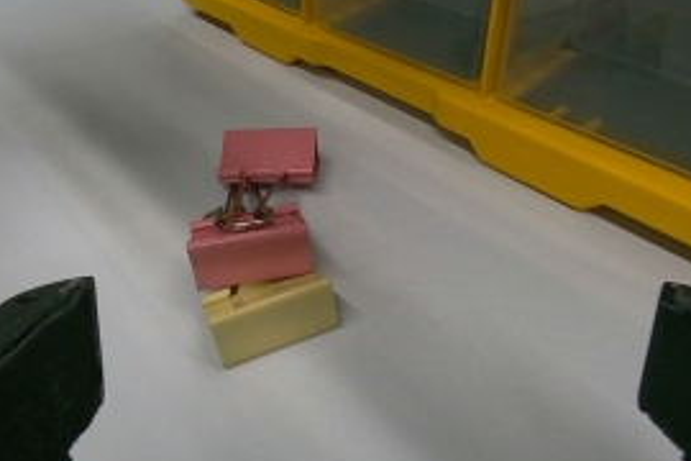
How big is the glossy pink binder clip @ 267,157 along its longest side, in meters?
~0.04 meters
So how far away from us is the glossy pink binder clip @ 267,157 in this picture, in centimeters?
~24 centimeters
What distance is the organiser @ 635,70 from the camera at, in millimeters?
~192 millimeters
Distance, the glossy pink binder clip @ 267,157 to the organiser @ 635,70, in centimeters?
~14 centimeters
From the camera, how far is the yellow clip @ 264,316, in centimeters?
~18 centimeters
